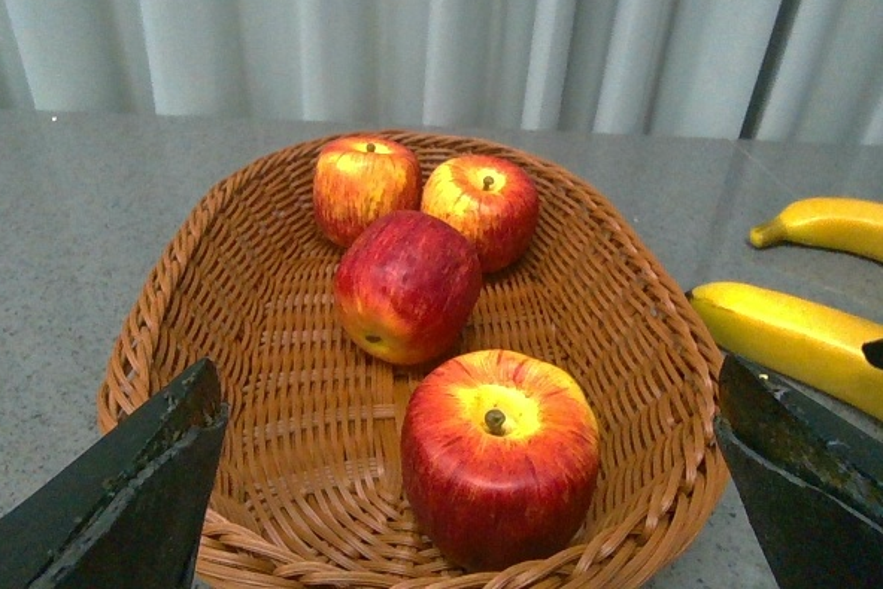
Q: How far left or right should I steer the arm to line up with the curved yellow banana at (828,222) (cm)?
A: right 30.1
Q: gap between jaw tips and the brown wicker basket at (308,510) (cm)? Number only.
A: 15.7
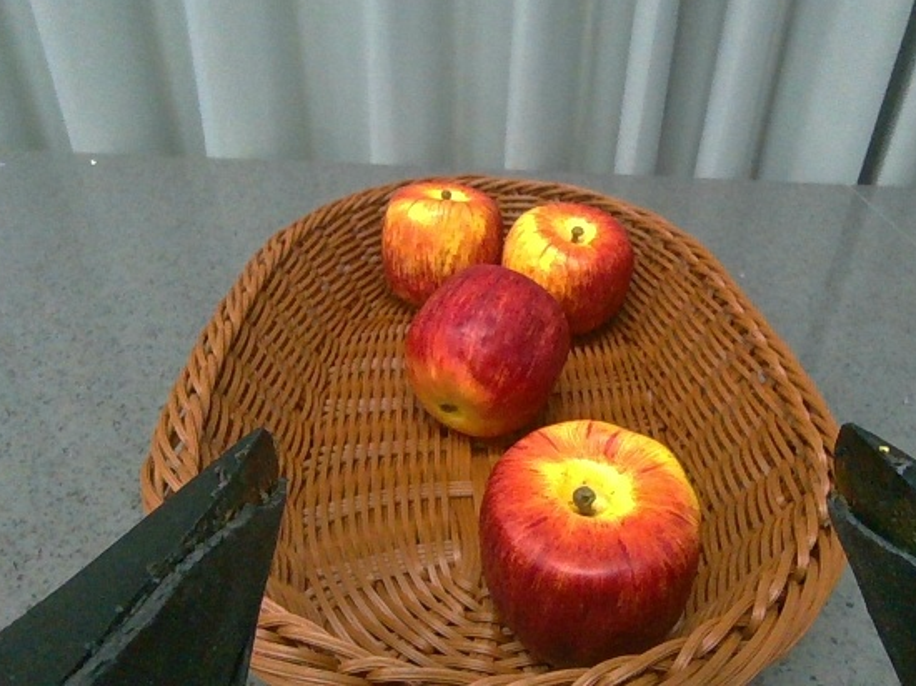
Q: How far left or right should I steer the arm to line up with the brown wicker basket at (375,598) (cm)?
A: left 4.6
